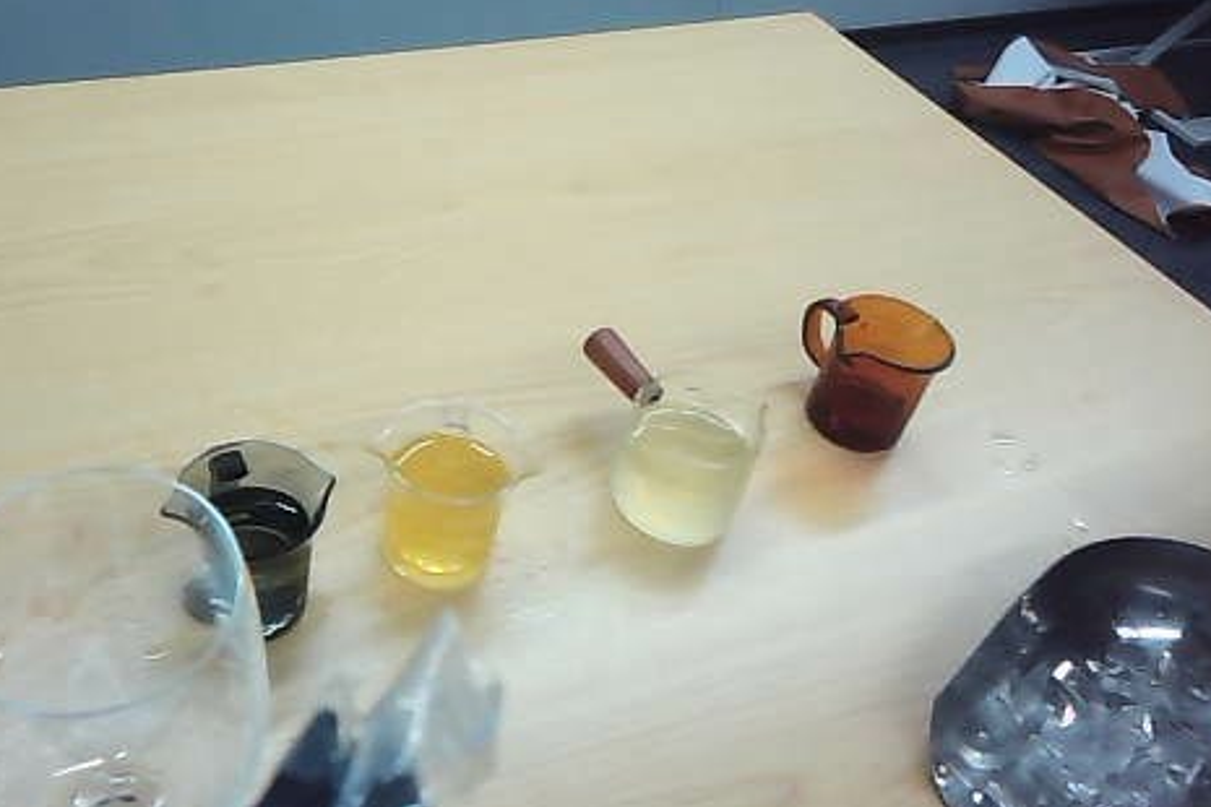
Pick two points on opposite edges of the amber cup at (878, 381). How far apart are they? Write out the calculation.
Actual span ≈ 7.9 cm
Opposite edges: (878, 295), (878, 449)
Span in the image = 449 - 295 = 154 px
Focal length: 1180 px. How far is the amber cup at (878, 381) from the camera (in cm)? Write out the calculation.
Distance = focal length × actual span / span in the image = 1180 × 7.9 / 154 = 60.5 cm
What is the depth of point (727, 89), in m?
0.900
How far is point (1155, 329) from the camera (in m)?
0.733
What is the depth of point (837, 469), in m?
0.596
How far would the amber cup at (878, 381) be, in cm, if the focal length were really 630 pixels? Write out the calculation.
Distance = focal length × actual span / span in the image = 630 × 7.9 / 154 = 32.3 cm
